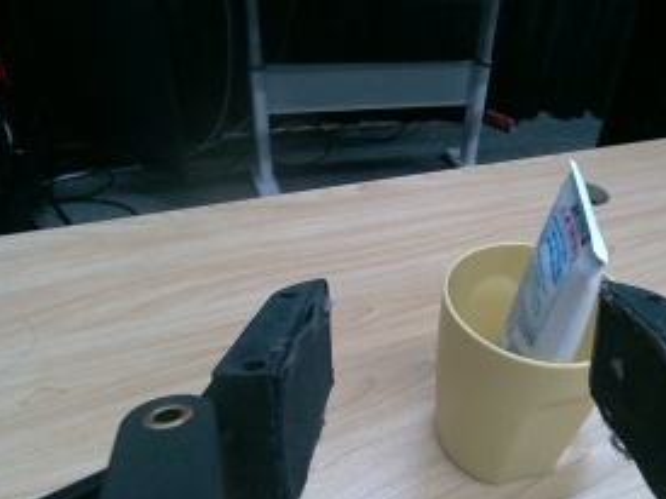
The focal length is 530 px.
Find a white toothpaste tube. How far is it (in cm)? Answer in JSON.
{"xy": [553, 306], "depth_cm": 19.1}
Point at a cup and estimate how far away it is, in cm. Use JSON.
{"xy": [512, 400], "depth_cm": 22.2}
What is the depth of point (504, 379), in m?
0.215
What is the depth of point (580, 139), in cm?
236.2
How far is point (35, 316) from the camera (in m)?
0.337
